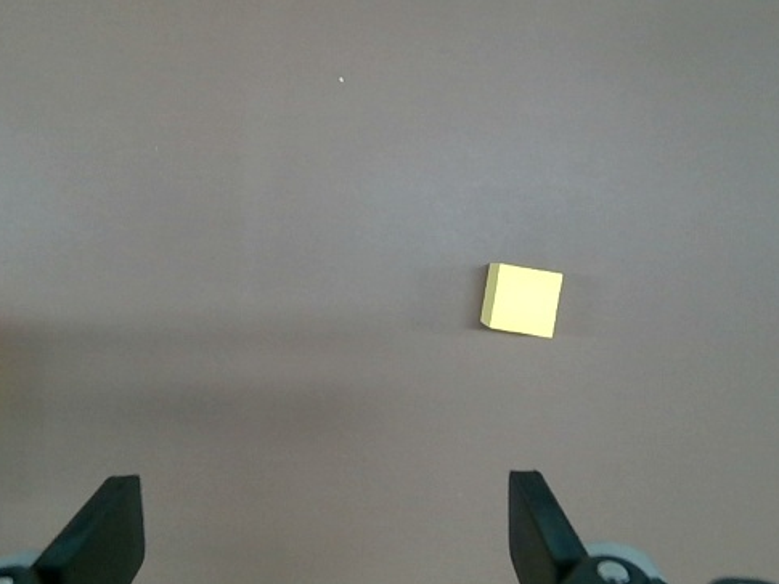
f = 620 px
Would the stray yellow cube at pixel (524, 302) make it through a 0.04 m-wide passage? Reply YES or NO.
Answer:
NO.
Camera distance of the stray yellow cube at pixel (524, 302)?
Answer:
Around 0.587 m.
